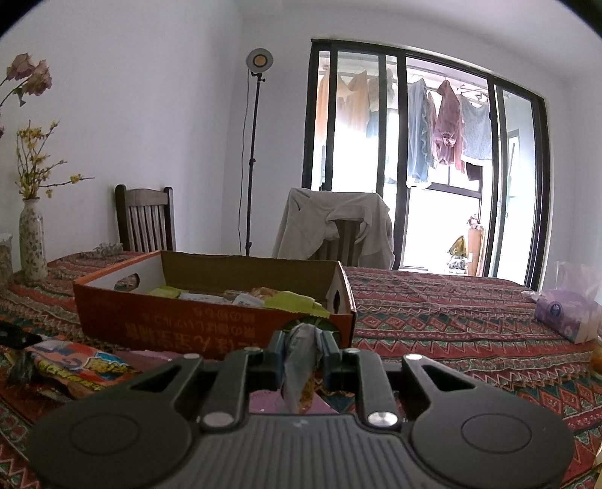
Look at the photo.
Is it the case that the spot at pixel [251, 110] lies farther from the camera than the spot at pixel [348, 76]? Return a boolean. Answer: false
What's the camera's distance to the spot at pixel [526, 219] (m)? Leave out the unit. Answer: 2.04
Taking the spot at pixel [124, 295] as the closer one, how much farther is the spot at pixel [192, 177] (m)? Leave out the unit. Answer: 1.24
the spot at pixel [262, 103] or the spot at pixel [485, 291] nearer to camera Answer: spot at pixel [485, 291]
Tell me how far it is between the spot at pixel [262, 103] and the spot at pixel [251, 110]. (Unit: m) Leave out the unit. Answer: 0.15
